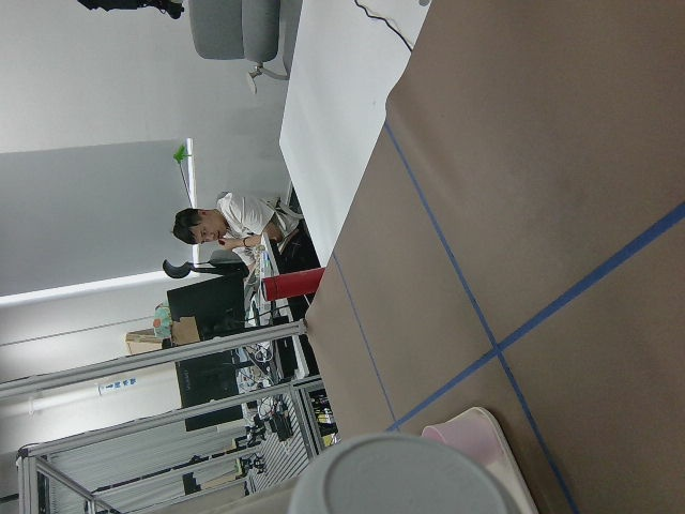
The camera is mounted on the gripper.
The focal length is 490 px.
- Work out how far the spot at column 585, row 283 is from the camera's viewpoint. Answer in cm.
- The spot at column 585, row 283 has a depth from the camera of 47.7 centimeters.
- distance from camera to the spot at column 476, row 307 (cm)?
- Relative to the camera, the spot at column 476, row 307 sits at a depth of 64.8 centimeters.
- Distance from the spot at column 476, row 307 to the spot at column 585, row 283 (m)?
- The distance from the spot at column 585, row 283 to the spot at column 476, row 307 is 0.186 meters.
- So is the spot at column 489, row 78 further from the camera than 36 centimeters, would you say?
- yes
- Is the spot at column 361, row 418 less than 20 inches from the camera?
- no
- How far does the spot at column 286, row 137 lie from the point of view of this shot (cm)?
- Seen from the camera, the spot at column 286, row 137 lies at a depth of 169.0 centimeters.
